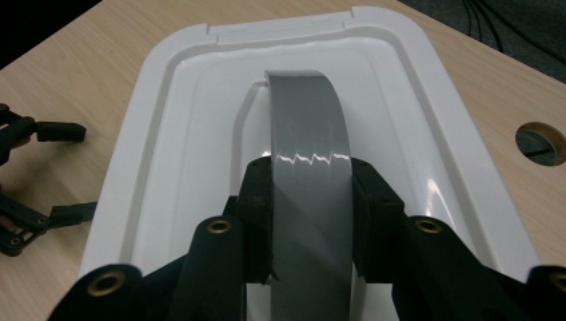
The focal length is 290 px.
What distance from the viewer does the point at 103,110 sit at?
337 millimetres

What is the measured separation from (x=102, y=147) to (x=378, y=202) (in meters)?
0.333

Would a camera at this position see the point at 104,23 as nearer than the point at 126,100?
No

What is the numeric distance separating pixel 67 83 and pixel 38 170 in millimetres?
114

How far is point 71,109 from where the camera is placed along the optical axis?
1.115ft

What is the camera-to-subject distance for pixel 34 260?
274mm

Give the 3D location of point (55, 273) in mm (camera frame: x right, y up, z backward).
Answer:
(-212, -106, -269)

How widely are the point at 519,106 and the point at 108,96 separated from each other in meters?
0.464

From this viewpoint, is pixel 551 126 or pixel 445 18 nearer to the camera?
pixel 551 126

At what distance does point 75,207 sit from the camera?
258 millimetres

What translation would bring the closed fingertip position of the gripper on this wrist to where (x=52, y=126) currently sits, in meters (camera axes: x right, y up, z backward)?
(-0.240, 0.041, -0.177)

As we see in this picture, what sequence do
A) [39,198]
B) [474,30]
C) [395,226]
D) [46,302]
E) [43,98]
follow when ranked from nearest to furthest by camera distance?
1. [395,226]
2. [46,302]
3. [39,198]
4. [43,98]
5. [474,30]

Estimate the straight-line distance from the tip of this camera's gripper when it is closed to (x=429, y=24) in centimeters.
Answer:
35.3

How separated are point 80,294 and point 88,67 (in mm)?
396

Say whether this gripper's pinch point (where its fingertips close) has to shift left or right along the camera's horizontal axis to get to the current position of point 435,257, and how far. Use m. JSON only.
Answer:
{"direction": "right", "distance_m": 0.023}

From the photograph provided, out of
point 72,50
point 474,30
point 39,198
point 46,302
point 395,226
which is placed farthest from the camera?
point 474,30

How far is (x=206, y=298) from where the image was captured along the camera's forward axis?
5.0 centimetres

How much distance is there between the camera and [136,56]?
1.198 ft

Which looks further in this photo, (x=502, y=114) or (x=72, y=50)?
(x=72, y=50)

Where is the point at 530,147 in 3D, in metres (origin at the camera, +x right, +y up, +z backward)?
(0.263, 0.013, -0.305)

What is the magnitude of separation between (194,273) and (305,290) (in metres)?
0.041

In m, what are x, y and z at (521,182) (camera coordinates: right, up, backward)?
(0.230, -0.022, -0.278)

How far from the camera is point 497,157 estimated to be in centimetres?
28.9

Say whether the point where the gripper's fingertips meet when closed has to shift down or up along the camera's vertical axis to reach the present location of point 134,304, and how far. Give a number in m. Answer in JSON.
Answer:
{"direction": "down", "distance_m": 0.022}

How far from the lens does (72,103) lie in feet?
1.126

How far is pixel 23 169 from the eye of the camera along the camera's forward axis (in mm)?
313
